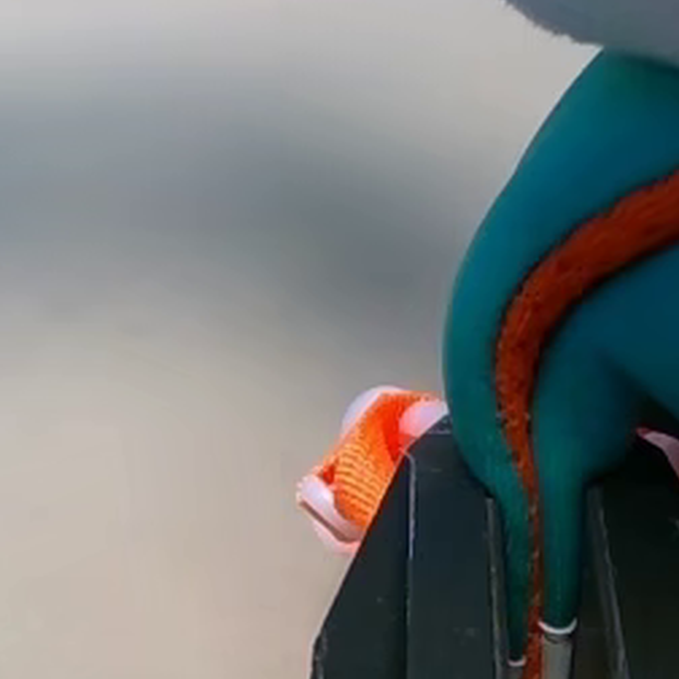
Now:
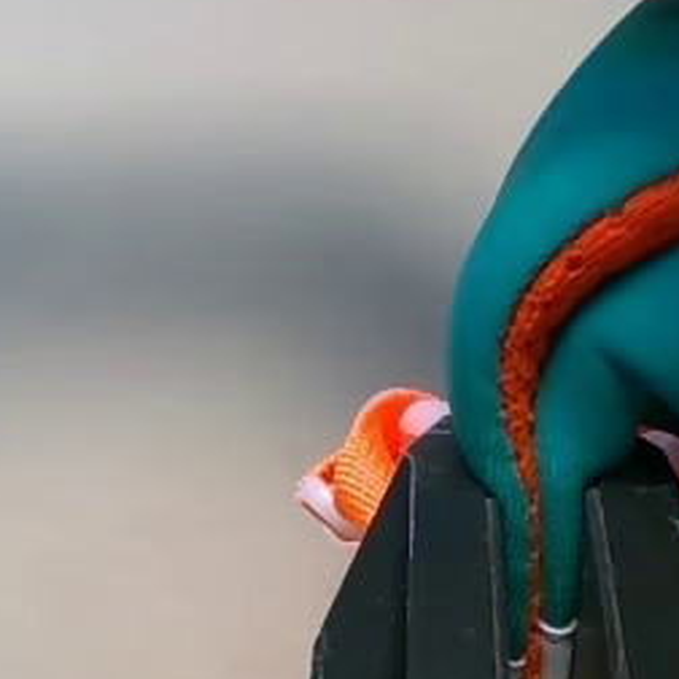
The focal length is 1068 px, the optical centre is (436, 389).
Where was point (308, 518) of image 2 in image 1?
[307, 519]
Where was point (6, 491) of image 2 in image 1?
[1, 495]
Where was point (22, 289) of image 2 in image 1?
[20, 292]
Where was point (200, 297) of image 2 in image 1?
[199, 301]
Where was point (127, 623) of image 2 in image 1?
[122, 629]
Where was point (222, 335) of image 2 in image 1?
[220, 339]
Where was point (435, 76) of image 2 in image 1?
[436, 79]
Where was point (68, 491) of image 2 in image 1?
[64, 496]
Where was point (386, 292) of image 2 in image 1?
[386, 296]
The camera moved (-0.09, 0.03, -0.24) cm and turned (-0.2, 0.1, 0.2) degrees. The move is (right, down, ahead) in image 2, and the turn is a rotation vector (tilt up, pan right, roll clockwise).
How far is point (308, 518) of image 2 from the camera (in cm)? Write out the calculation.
Match in image 1: (307, 519)
Lens distortion: small
With the camera's turn undone = (307, 519) rotated by (0.2, -0.1, -0.2) degrees = (306, 516)
Parallax in x = 306 − 308 = -2 px, too small to triangulate
Depth ≈ 29.7 cm
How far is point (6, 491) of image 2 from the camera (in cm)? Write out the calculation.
Match in image 1: (1, 495)
Lens distortion: small
With the camera's turn undone = (1, 495) rotated by (0.2, -0.1, -0.2) degrees = (-1, 493)
Parallax in x = -1 − 6 = -7 px, too small to triangulate
Depth ≈ 28.0 cm
